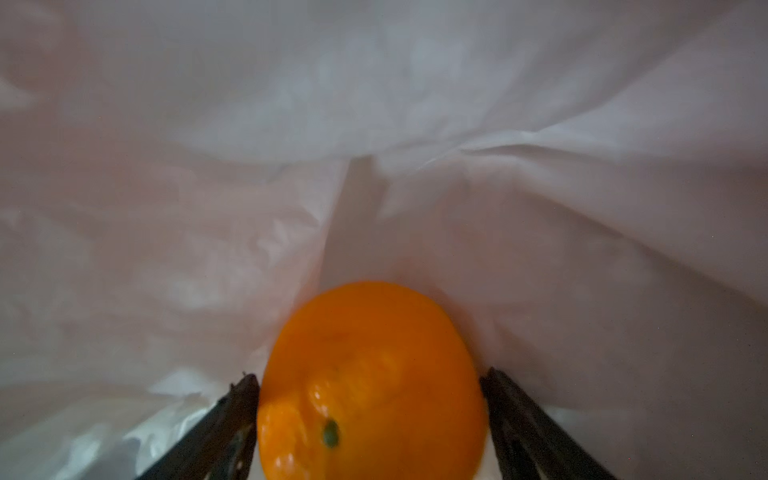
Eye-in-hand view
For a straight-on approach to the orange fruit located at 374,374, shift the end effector 0.1 cm to the right and 1.8 cm up.
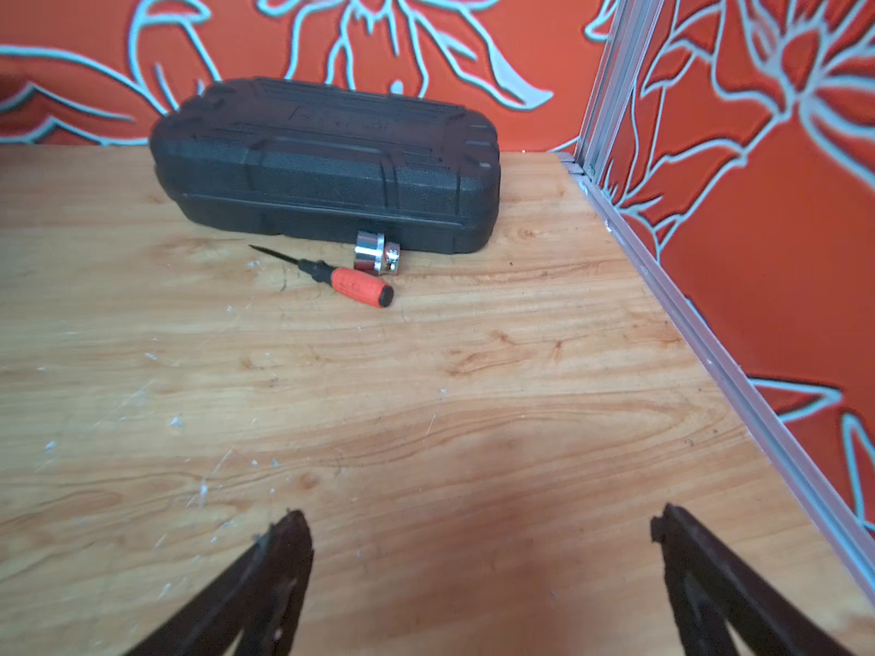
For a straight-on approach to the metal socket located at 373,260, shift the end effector 7.7 cm to the left and 0.4 cm up.
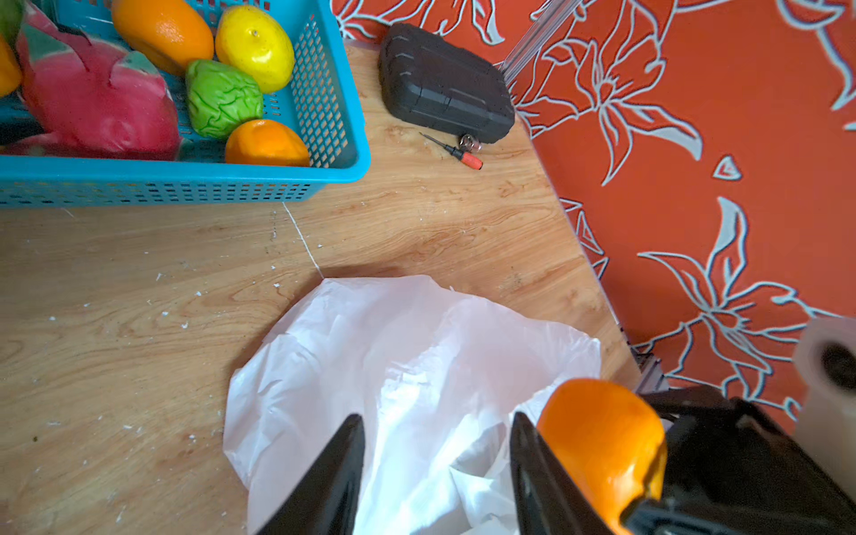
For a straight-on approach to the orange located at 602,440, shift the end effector 8.2 cm to the right and 5.1 cm down.
